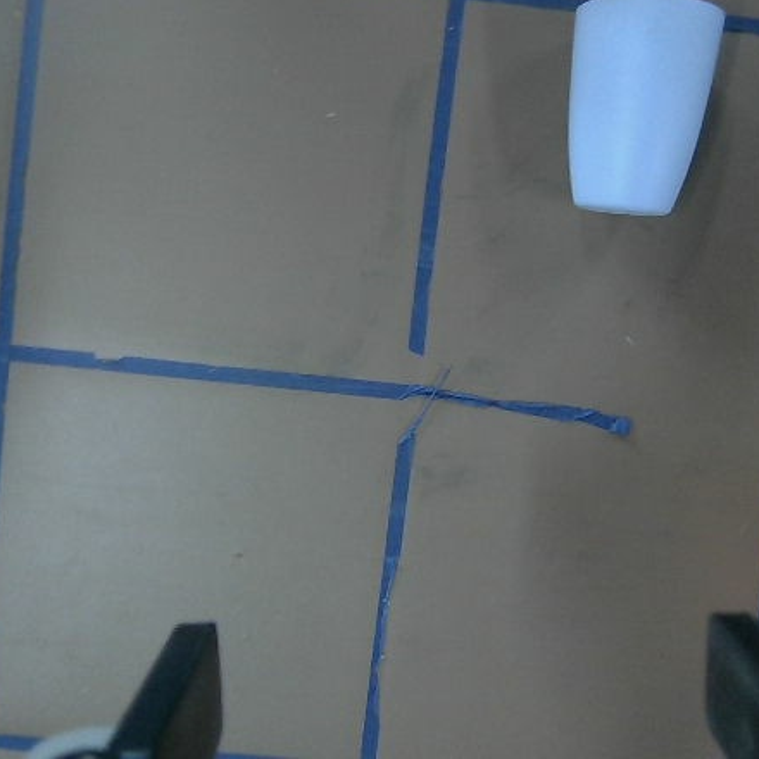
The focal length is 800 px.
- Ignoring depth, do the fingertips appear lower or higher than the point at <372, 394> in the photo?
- lower
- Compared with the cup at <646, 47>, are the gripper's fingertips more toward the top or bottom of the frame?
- bottom
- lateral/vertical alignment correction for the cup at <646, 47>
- right 11.3 centimetres, up 18.6 centimetres
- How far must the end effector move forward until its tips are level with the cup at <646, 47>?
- 27.5 centimetres
